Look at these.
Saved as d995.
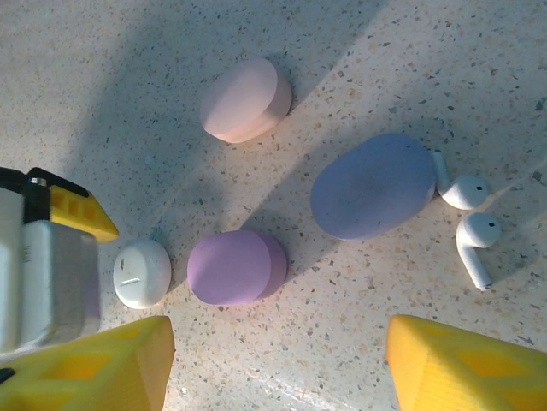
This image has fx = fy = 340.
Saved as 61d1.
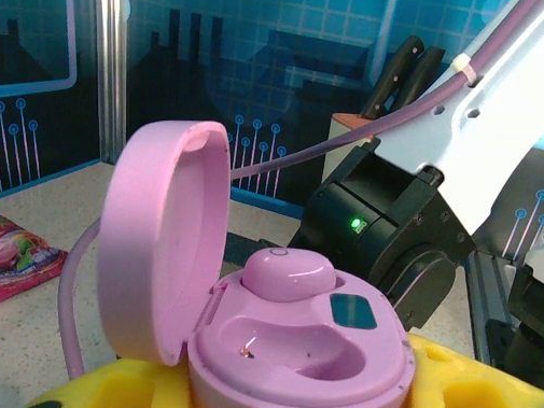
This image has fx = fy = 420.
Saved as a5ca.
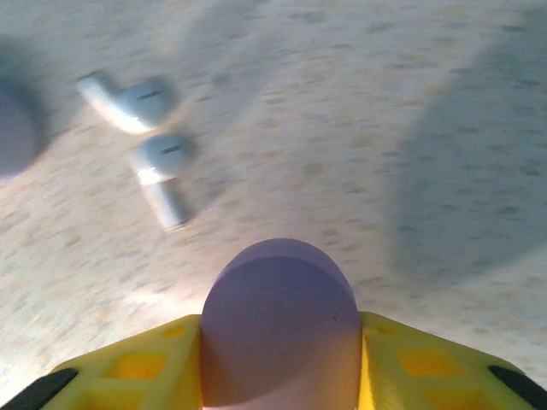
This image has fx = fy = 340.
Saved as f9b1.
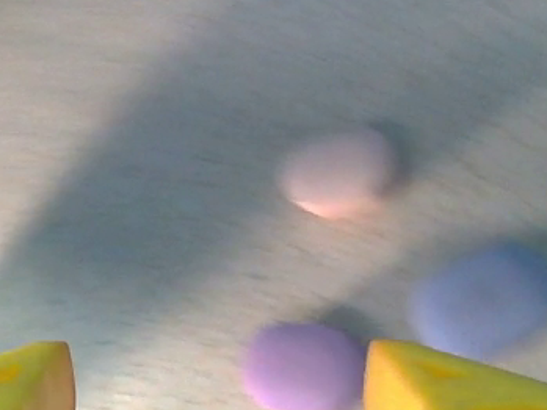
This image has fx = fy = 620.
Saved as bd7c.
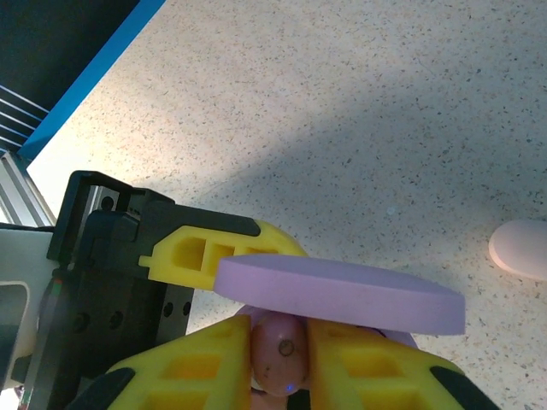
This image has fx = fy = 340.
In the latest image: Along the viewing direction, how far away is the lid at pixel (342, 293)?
6.4 cm
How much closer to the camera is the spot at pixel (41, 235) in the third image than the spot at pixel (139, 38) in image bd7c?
36.1 cm
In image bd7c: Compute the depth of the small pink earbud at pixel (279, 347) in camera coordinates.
8.4 cm
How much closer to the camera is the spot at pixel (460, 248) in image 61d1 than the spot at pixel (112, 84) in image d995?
10.1 cm
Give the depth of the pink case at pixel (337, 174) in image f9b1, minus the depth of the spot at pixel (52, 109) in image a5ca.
19.4 cm
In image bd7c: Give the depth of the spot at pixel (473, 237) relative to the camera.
27.2 cm
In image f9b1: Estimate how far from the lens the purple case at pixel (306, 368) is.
28.9 cm
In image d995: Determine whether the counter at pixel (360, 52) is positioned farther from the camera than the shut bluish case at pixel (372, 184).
yes
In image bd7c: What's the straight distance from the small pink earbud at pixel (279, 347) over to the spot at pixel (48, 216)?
49.3 cm
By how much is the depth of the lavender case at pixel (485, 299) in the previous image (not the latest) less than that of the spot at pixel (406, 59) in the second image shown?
31.7 cm
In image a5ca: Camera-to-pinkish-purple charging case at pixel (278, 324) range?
7.7 cm
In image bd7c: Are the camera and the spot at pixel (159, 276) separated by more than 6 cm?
yes
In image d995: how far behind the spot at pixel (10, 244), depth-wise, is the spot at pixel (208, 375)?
10.6 cm
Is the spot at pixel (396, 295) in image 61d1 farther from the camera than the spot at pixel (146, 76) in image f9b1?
no
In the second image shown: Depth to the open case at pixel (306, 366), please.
6.9 cm
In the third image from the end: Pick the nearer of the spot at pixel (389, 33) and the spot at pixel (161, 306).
the spot at pixel (389, 33)
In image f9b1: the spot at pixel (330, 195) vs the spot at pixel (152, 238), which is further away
the spot at pixel (152, 238)
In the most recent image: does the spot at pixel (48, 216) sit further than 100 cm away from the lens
no
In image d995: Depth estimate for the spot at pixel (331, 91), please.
19.7 cm
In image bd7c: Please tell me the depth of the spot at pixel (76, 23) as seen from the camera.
50.2 cm
